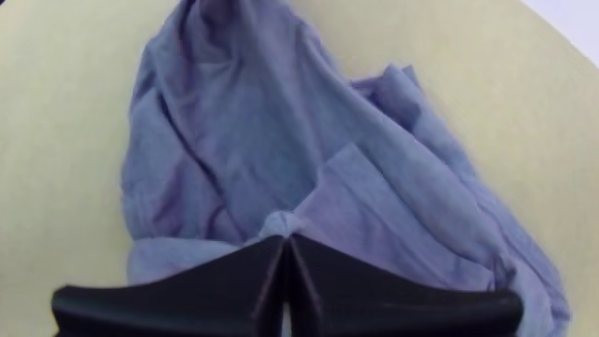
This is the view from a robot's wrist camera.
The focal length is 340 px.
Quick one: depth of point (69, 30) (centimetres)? 28.1 cm.
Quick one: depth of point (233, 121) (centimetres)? 24.3 cm.
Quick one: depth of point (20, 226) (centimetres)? 24.1 cm.
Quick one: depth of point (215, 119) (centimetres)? 24.3 cm.
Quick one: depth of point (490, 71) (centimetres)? 29.6 cm.
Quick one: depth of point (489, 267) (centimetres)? 22.3 cm.
